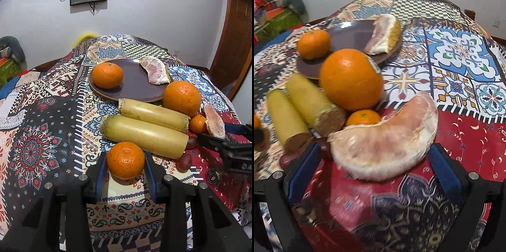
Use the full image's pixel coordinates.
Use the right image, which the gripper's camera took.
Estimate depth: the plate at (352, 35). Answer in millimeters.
about 279 mm

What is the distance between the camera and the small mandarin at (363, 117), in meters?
about 0.128 m

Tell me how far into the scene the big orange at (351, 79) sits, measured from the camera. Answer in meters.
about 0.122 m

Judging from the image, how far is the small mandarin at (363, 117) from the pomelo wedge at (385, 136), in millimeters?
about 29 mm

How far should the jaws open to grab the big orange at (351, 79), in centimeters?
about 5.0 cm

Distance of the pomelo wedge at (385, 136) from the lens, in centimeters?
about 10.9 cm

